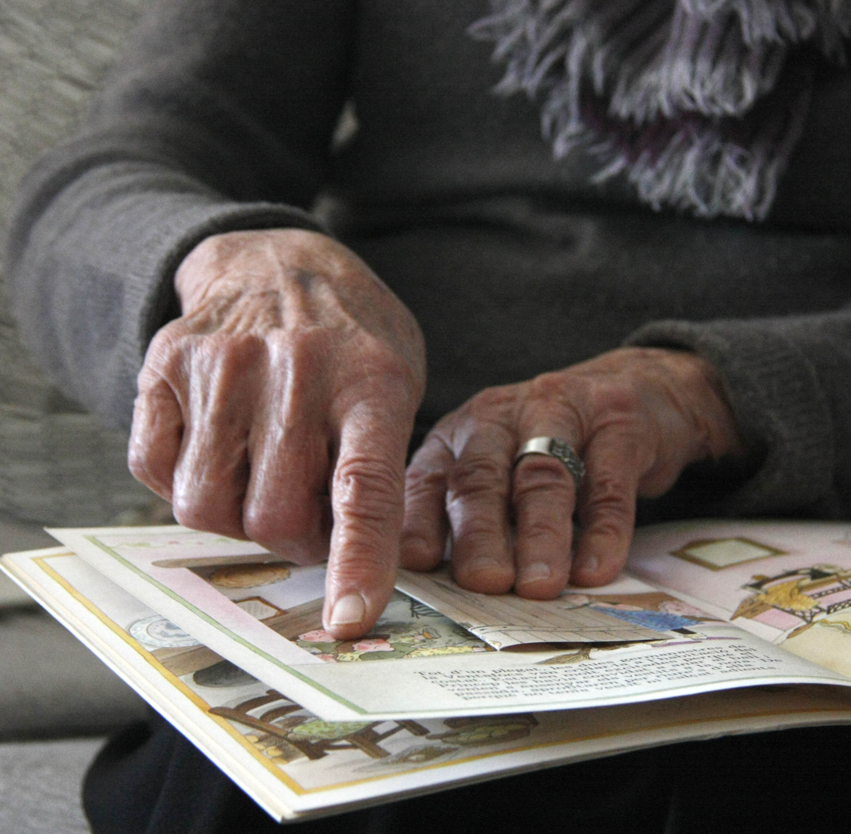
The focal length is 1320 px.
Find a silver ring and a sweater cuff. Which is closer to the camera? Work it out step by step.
Silver ring: at (555, 453), depth ≈ 40.6 cm
Sweater cuff: at (763, 409), depth ≈ 45.1 cm
Comparison: 40.6 < 45.1
Closer to the camera: silver ring
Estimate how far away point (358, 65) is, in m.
0.619
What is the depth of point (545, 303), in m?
0.568
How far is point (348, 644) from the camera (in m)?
0.327
